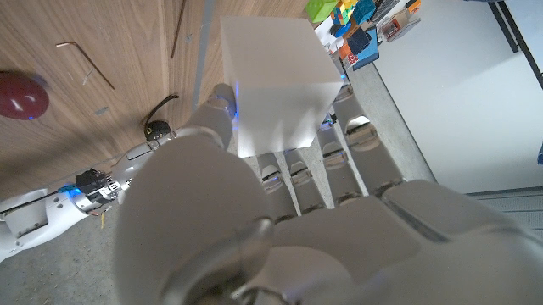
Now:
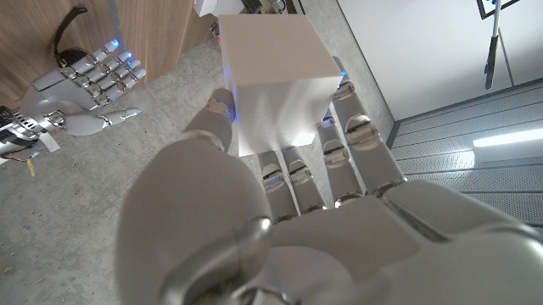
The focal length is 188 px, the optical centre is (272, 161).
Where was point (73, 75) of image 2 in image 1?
[156, 147]
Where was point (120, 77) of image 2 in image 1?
hidden
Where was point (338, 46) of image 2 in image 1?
[380, 115]
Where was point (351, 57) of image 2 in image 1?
[393, 125]
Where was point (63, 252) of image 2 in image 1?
[95, 292]
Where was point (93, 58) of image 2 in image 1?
[174, 134]
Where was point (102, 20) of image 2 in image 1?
[186, 101]
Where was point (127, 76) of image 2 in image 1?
hidden
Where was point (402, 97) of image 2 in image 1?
[453, 171]
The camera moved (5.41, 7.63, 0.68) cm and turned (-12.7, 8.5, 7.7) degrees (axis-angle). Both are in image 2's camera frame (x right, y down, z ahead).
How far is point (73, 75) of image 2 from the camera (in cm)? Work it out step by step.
In image 1: (156, 147)
Lens distortion: small, but non-square pixels can throw off triangulation
Depth ≈ 36.7 cm
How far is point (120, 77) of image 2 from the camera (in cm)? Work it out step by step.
In image 1: hidden, so can't triangulate
Depth ≈ 41.4 cm
